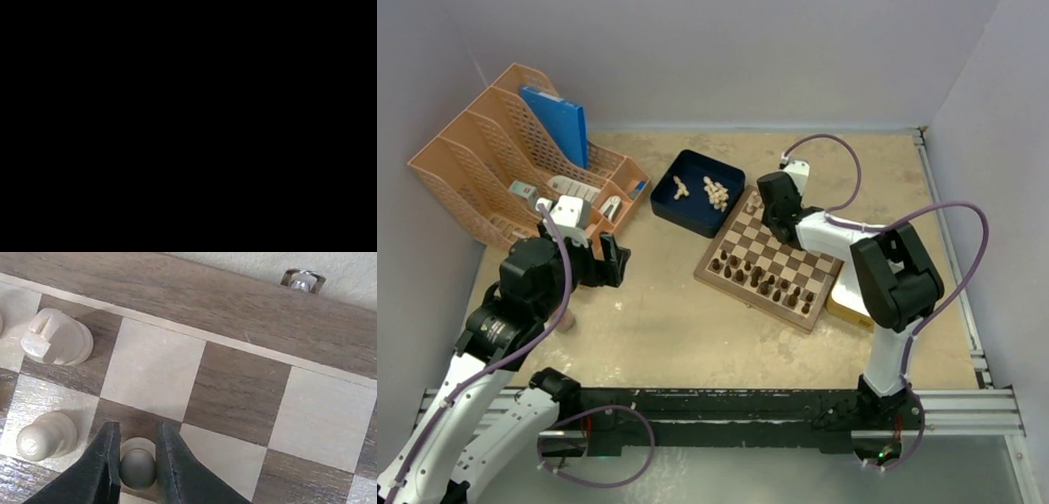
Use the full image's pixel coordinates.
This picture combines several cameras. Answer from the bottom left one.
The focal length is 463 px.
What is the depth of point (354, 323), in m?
0.157
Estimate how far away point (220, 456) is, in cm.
16.1
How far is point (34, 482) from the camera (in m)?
0.165
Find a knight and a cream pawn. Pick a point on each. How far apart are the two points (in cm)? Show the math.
Knight: pixel (58, 338), depth ~ 13.0 cm
Cream pawn: pixel (137, 463), depth ~ 13.6 cm
Difference in the image plane ~ 4.2 cm
Depth difference = 13.6 - 13.0 = 0.6 cm
Straight-line distance = sqrt(difference in the image plane**2 + depth difference**2) = sqrt(4.2**2 + 0.6**2) = 4.2 cm
